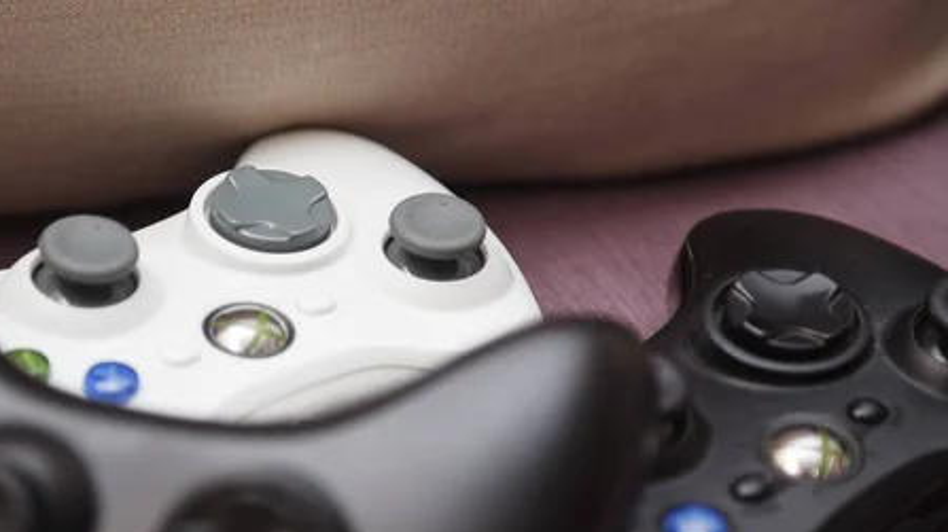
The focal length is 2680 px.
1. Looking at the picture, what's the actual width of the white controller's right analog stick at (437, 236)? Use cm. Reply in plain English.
Just about 1.7 cm.
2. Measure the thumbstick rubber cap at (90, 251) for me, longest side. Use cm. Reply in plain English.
Looks like 1.8 cm.
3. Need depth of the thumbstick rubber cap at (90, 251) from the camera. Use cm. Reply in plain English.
Maybe 46.5 cm.
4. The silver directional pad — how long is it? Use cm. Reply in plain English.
close to 2.4 cm
